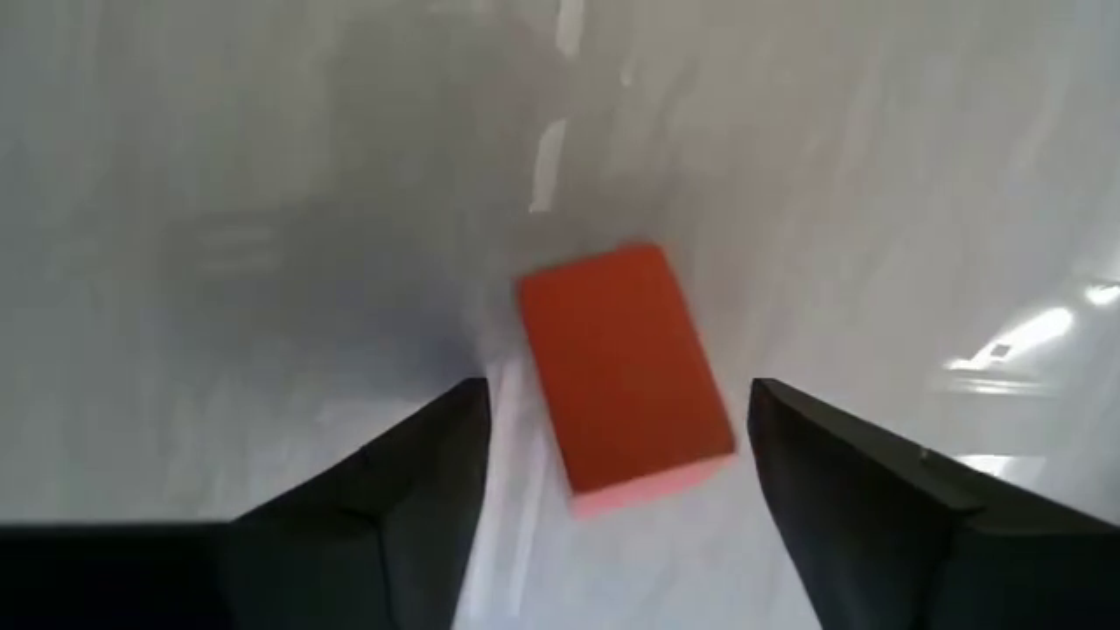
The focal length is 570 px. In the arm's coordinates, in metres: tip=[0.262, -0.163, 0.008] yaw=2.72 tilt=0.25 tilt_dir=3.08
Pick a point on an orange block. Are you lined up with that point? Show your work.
Orange block: at (627, 384)
Where the gripper would land: (612, 409)
Offset right in the image ≈ 0.002 m
Offset up in the image ≈ 0.006 m
Image right, in the arm's axes = (cos(yaw), sin(yaw)) = (cos(2.72), sin(2.72)) = (-0.912, 0.409)
Image up, in the arm's axes = (-sin(yaw), cos(yaw)) = (-0.409, -0.912)
Move = offset right * image right + offset up * image up = 0.002 * (-0.912, 0.409) + 0.006 * (-0.409, -0.912) = (-0.004, -0.005) m
Goal = tip + move = (0.262, -0.163) + (-0.004, -0.005) = (0.258, -0.168) m
Distance to move = sqrt((-0.004)^2 + (-0.005)^2) = 0.006 m
Lined up (within 0.02 m)? 0.006 < 0.02, so yes
